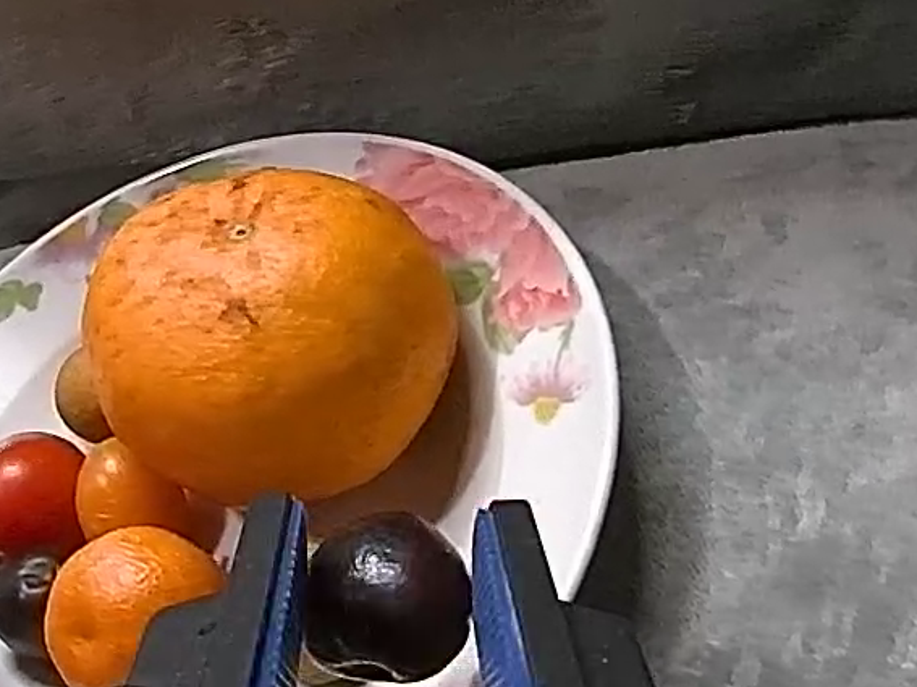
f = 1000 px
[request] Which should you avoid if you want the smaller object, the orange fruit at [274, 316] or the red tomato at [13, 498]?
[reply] the orange fruit
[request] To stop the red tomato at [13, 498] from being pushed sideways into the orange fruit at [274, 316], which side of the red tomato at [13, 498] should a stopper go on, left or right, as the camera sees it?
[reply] right
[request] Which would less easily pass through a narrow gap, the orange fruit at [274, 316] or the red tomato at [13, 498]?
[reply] the orange fruit
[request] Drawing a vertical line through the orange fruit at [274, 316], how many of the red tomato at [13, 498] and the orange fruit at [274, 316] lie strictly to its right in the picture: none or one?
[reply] none
